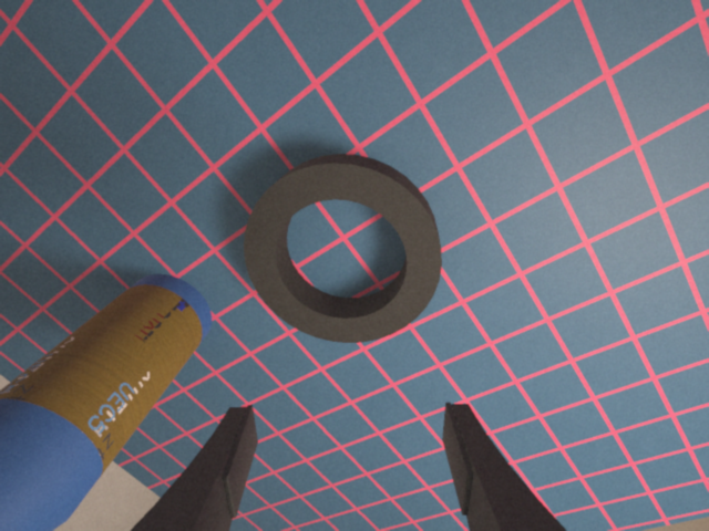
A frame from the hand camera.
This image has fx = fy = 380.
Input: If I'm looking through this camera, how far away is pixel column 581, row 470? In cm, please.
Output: 30.6cm
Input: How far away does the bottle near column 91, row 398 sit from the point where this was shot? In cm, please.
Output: 18.1cm
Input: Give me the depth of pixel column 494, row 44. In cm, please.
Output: 18.2cm
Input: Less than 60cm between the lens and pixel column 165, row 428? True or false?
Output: True
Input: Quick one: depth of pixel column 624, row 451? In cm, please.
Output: 29.1cm
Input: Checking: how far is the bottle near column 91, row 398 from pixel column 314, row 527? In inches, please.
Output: 12.0in
